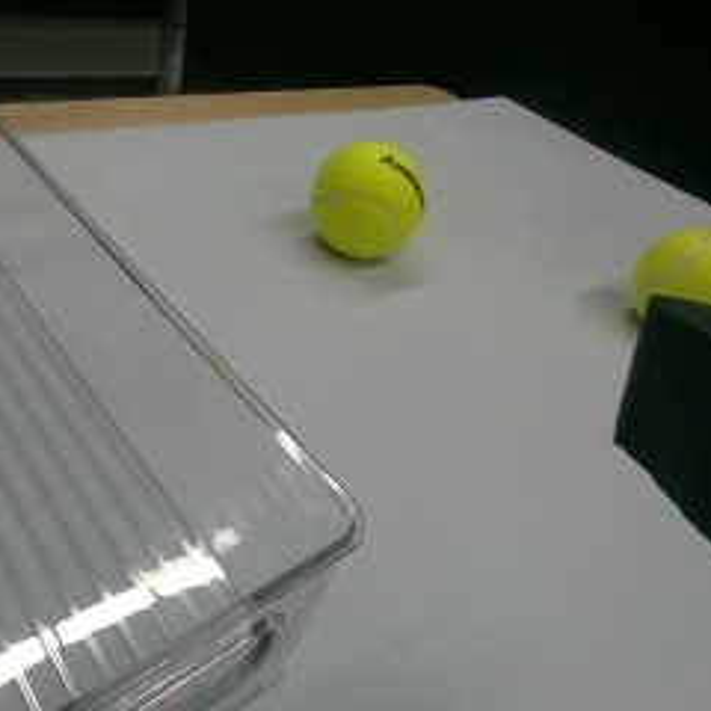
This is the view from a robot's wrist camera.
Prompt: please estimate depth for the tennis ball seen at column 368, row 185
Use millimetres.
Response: 346 millimetres

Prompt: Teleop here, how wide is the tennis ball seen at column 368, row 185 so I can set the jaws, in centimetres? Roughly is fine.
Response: 6 centimetres

